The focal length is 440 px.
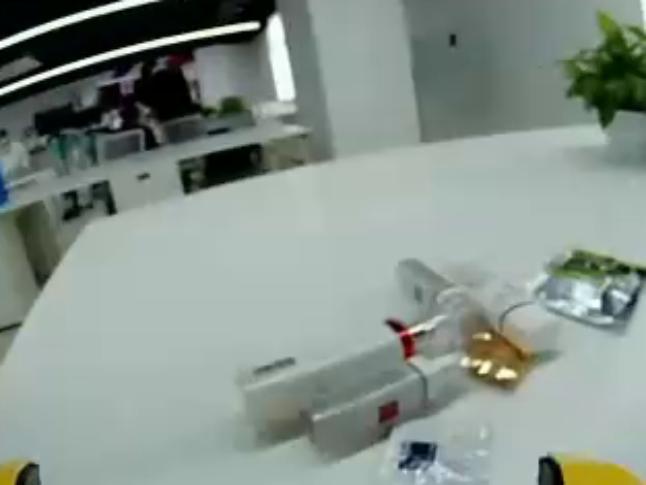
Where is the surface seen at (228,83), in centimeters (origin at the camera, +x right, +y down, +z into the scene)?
(-110.1, -193.6, 496.3)

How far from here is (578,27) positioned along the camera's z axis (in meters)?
2.033

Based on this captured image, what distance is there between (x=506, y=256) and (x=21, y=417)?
53.9 centimetres

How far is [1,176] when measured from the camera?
2.197 meters

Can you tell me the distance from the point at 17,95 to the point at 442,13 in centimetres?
467.3

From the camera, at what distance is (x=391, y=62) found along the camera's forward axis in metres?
2.826

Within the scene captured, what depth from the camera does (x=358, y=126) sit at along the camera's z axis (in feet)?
9.450

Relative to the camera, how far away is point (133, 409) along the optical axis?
311mm

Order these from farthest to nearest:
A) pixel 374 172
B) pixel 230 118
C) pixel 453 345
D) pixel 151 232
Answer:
pixel 230 118 > pixel 374 172 > pixel 151 232 > pixel 453 345

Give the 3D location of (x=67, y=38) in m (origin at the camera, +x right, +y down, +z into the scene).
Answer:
(-2.850, -2.449, 4.025)

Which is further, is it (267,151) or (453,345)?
(267,151)

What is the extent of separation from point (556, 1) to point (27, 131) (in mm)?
5366

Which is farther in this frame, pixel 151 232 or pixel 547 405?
pixel 151 232

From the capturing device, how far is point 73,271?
0.677 metres

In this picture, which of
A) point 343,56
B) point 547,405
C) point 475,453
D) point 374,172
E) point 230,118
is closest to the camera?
point 475,453

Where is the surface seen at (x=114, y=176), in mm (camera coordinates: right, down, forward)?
(-1119, -378, 2171)

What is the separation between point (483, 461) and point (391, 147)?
9.641 feet

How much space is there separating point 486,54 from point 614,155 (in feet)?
7.017

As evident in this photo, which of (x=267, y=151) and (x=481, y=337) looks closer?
(x=481, y=337)

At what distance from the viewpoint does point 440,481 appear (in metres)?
0.217

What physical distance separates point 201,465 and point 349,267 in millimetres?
313

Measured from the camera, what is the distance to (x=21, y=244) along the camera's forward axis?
2334mm

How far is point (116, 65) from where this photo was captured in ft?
14.721
